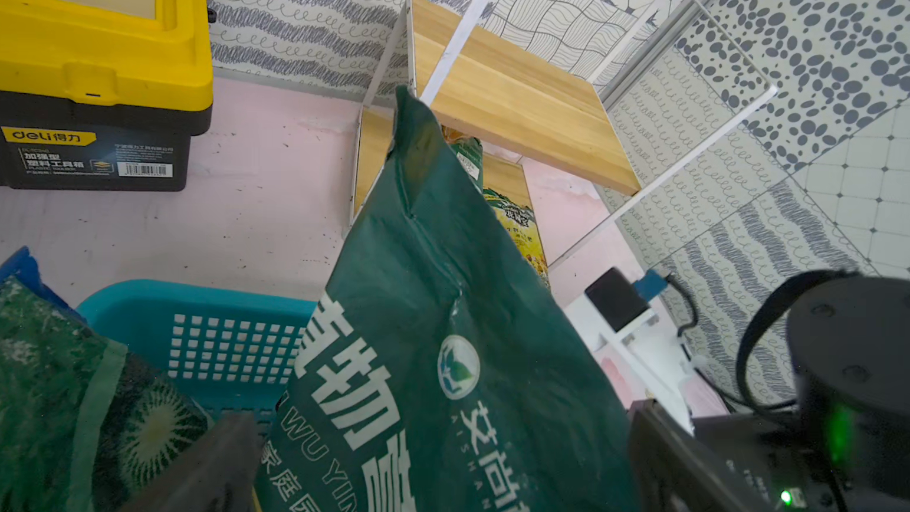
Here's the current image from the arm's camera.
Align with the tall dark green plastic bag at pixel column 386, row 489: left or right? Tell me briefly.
From what I can see, left.
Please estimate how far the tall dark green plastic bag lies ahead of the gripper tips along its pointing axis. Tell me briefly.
Still 2.0 centimetres.
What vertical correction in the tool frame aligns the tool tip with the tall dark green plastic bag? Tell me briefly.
Approximately 5.7 centimetres down.
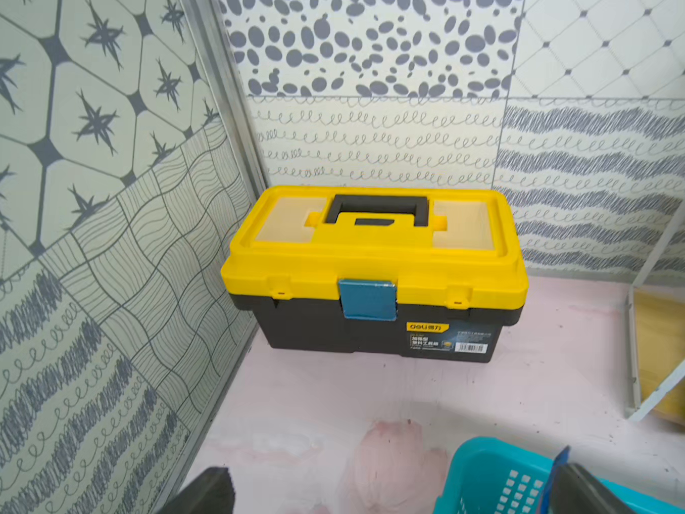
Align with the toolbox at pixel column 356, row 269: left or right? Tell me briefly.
From what I can see, left.
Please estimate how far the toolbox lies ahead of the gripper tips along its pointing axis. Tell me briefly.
Still 28.8 centimetres.
